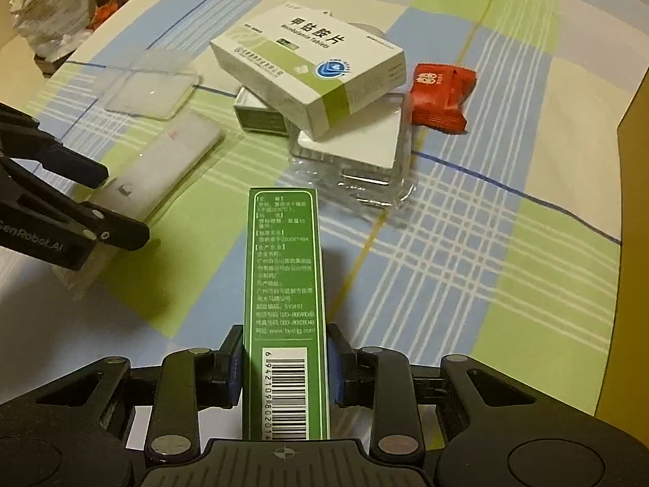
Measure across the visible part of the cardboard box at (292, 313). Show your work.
Actual size ≈ 2.6 cm
Edge pixels: (245, 314), (323, 313)
Size in pixels = sqrt((323 - 245)^2 + (314 - 313)^2) = 78 px
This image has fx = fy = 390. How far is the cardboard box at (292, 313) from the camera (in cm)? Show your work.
Distance from the camera = focal length * actual size / size in pixels = 390 * 2.6 / 78 = 13.0 cm
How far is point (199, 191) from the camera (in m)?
0.249
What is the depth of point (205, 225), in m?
0.237
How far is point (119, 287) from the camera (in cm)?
22.8
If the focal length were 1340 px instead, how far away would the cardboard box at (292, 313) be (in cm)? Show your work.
Distance from the camera = focal length * actual size / size in pixels = 1340 * 2.6 / 78 = 44.7 cm
